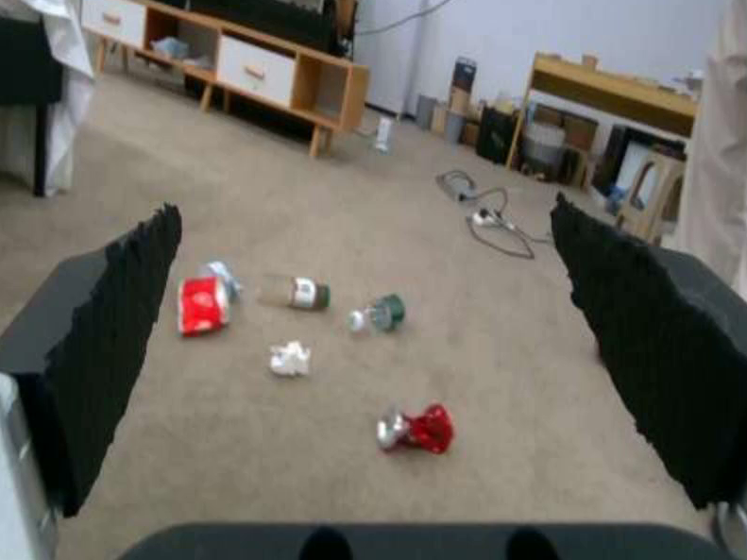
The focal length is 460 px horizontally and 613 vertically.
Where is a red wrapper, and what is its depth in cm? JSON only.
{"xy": [203, 302], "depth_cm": 90.0}
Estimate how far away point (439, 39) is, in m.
4.846
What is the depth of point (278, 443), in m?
0.701
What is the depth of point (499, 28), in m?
4.671
